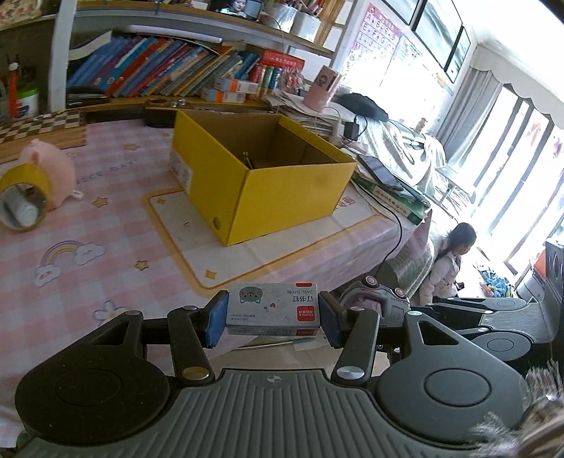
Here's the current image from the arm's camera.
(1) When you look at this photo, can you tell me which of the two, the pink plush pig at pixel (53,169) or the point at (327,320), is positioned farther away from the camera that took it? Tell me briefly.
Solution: That's the pink plush pig at pixel (53,169).
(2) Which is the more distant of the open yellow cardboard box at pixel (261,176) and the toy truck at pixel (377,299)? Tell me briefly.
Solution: Probably the open yellow cardboard box.
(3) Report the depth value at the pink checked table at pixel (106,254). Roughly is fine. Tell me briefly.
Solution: Somewhere near 28 centimetres.
